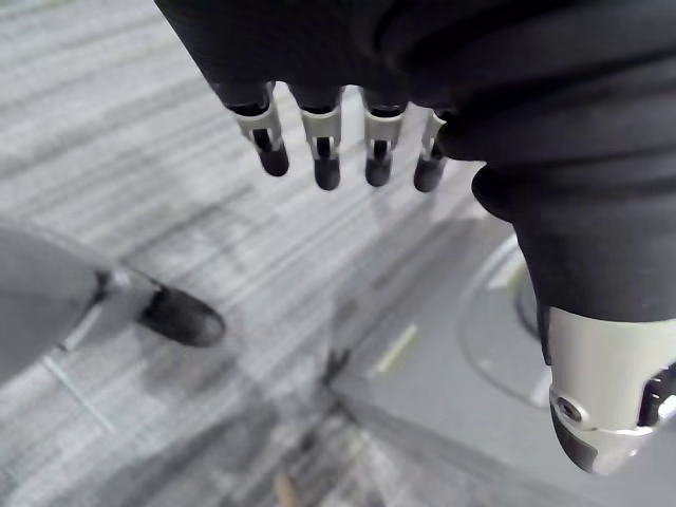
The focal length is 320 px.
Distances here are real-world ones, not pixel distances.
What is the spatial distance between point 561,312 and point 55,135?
657mm

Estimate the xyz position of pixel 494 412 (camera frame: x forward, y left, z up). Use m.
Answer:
(0.250, -0.115, -0.118)

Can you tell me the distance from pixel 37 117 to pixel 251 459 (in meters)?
0.606

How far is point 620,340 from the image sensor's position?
0.067 metres

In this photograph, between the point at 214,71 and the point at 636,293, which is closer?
the point at 636,293

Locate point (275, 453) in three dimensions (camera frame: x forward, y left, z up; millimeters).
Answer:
(510, 118, -307)

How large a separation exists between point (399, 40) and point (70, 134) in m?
0.619

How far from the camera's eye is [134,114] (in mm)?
518

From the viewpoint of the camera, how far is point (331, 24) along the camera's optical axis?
6.9 centimetres

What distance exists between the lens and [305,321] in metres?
0.575

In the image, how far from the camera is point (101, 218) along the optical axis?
1.555 ft

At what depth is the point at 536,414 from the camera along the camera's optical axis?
8.88 inches

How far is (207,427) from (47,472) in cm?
19.7

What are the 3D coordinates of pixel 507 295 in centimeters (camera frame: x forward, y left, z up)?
(37.7, -18.8, -3.9)

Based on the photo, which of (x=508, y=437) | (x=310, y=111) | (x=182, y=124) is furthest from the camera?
(x=182, y=124)

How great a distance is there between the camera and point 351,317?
612 mm

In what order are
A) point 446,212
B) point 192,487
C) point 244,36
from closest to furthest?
point 244,36, point 192,487, point 446,212

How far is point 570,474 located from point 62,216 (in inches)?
24.92

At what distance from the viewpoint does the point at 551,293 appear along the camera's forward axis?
7.2 cm

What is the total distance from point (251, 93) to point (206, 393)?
497 mm

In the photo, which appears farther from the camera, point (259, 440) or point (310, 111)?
point (259, 440)

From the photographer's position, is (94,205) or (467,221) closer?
(94,205)

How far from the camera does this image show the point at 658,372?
76 mm
